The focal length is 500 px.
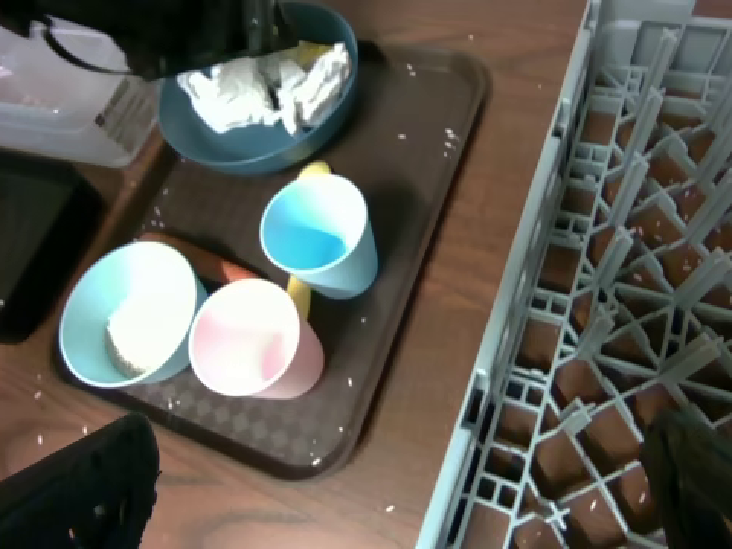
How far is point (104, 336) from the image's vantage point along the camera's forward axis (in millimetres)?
435

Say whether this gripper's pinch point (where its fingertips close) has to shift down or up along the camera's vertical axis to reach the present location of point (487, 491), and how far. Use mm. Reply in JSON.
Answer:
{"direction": "down", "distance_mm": 107}

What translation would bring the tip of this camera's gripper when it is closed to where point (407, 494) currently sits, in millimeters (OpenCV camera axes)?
(25, 117, 244)

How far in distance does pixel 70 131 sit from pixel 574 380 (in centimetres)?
48.7

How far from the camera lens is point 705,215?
0.318 m

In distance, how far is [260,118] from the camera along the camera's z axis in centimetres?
48.3

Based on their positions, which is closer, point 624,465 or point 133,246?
point 624,465

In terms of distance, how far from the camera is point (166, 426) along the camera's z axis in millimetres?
402

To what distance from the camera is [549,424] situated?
0.328m

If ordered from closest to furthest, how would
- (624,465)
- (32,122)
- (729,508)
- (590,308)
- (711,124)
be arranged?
(729,508) → (624,465) → (590,308) → (711,124) → (32,122)

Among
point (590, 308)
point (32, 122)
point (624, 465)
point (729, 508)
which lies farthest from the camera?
point (32, 122)

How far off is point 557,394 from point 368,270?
6.39 inches

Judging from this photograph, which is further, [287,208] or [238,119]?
[238,119]

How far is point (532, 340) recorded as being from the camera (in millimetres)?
354

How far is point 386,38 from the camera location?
0.512 m

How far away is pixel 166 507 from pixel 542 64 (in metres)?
0.492

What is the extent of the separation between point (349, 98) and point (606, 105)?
0.723 ft

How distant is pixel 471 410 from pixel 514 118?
28.1cm

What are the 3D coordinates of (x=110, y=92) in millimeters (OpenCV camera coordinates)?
(-244, -175, 482)

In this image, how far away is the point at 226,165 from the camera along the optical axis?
45.2 centimetres

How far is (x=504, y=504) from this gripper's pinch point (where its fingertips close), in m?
0.262

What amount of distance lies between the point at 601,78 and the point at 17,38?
0.669 m

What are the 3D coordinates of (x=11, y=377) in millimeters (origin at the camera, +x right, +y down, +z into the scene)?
(-320, 93, 461)

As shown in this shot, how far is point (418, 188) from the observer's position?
431 millimetres

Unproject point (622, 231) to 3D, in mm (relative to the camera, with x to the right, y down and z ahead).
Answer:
(150, -25, 281)

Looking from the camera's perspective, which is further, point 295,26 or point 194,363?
point 295,26

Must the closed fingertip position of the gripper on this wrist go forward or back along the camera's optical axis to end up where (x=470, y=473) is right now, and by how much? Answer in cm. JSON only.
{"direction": "forward", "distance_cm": 22.6}
